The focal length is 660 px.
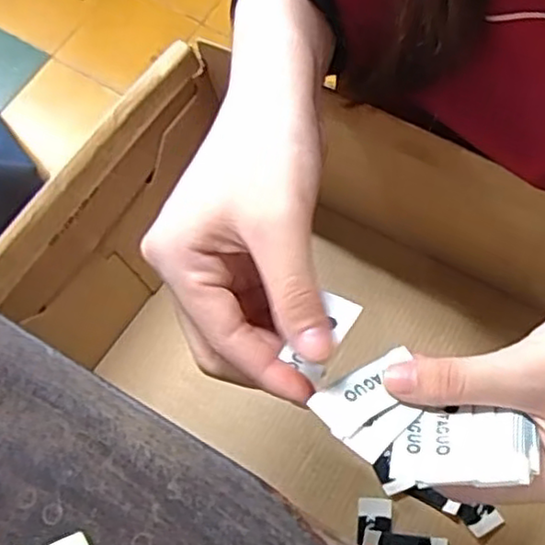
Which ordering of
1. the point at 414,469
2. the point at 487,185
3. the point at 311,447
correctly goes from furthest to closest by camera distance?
the point at 311,447, the point at 487,185, the point at 414,469

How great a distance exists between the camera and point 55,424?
266 mm

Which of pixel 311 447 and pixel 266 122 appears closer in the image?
pixel 266 122

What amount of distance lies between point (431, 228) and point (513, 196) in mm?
68

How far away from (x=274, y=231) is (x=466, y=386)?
9.3 cm

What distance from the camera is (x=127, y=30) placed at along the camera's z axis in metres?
1.34

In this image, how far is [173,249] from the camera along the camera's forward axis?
0.26 m

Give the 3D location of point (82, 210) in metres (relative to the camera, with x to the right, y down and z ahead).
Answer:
(-0.094, -0.031, 0.377)

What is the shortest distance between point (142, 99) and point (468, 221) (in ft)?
0.63

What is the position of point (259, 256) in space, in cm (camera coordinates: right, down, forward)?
(-0.3, -0.5, 25.2)

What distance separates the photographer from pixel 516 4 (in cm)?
26.6

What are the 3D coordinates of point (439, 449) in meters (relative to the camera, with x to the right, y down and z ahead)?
(0.062, 0.066, 0.235)

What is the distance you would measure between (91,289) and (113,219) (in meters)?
0.04

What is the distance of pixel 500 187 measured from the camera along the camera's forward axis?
1.121 ft

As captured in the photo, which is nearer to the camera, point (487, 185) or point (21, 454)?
point (21, 454)

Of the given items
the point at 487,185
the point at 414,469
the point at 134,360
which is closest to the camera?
the point at 414,469

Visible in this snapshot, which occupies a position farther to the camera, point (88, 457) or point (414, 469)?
point (88, 457)

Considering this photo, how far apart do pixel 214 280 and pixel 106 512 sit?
91mm

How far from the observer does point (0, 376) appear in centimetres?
27.8

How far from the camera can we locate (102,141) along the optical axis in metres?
0.37

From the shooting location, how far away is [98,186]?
0.38 meters

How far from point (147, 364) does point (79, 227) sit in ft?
0.34

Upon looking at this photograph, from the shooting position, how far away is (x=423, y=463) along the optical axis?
9.22 inches
